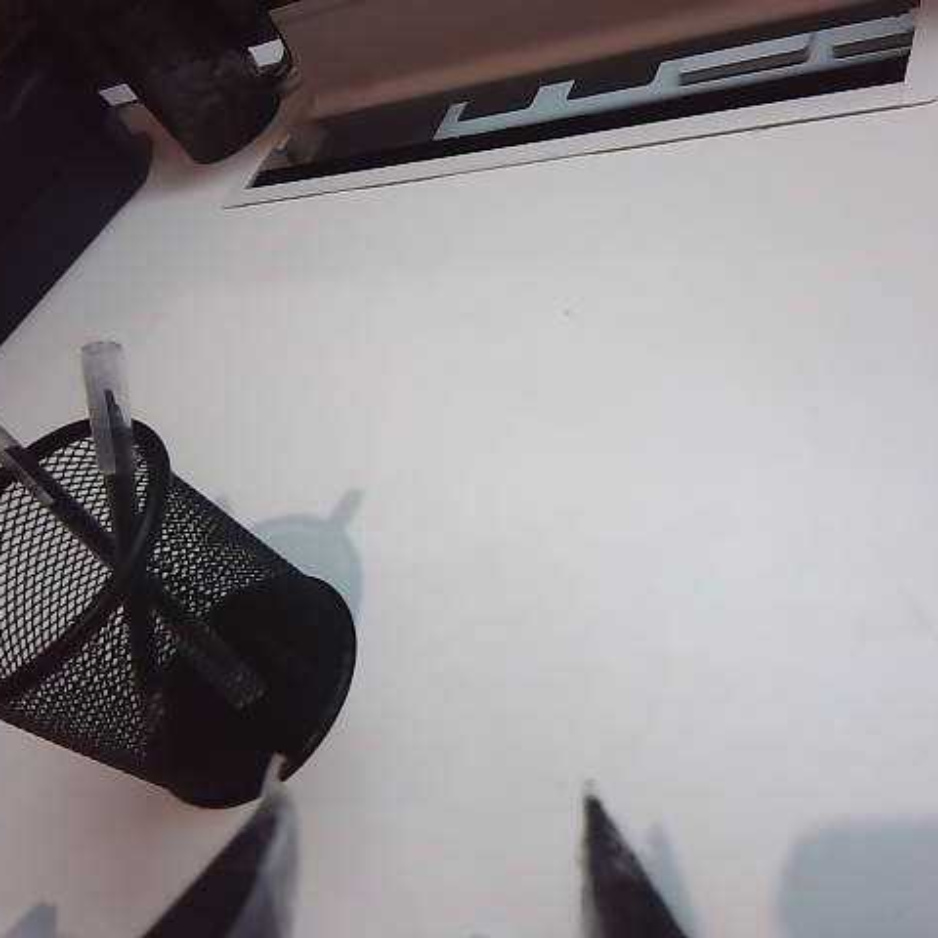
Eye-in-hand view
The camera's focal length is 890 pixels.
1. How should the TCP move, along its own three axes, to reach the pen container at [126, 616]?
Left 3.6 inches, then down 2.7 inches, then forward 4.3 inches
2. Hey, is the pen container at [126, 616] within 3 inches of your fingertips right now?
No
